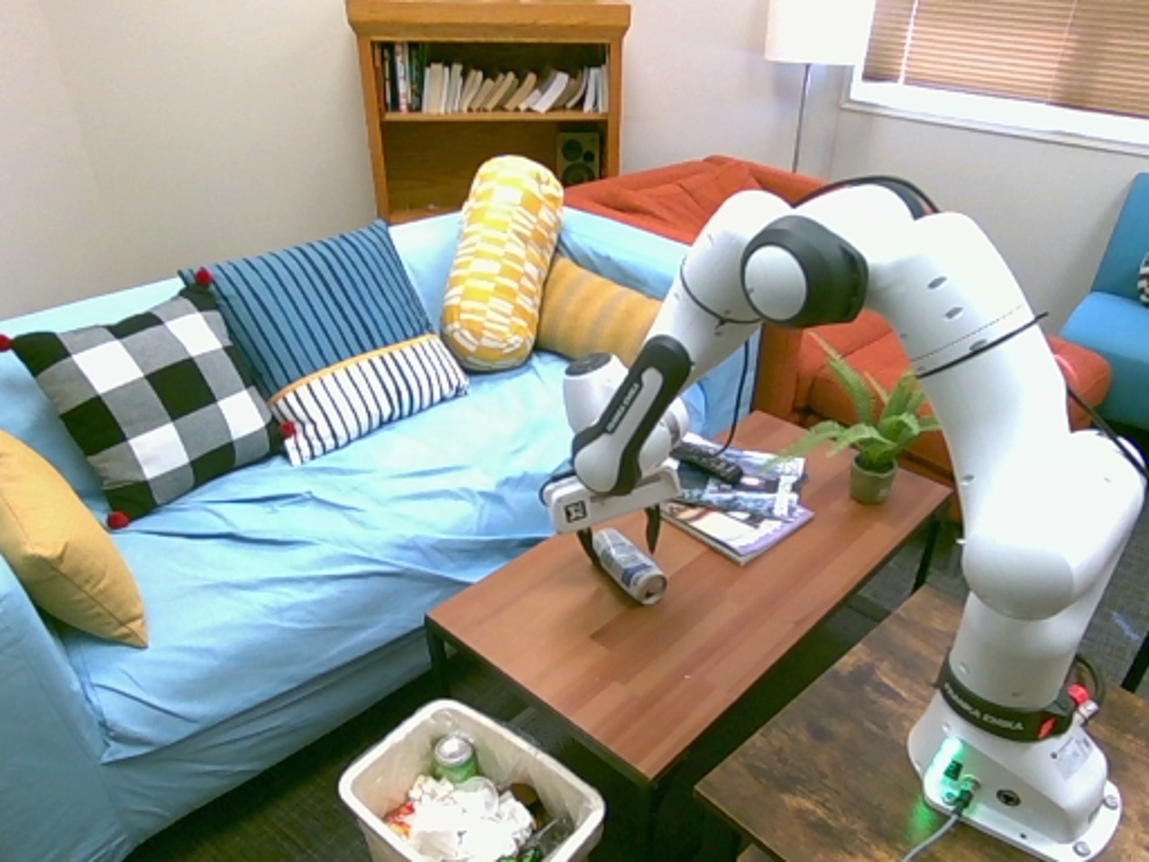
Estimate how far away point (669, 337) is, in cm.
97.6
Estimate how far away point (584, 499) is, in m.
1.288
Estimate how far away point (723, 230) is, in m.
0.892
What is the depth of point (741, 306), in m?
0.928
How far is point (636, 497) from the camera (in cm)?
131.1
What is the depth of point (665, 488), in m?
1.318
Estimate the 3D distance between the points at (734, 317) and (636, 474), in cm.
24.5
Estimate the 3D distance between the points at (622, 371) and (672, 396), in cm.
18.8
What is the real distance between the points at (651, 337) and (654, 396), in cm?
6.5
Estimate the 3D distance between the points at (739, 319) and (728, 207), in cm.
11.8
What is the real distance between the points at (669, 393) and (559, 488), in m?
0.325
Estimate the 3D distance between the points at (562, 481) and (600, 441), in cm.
20.7
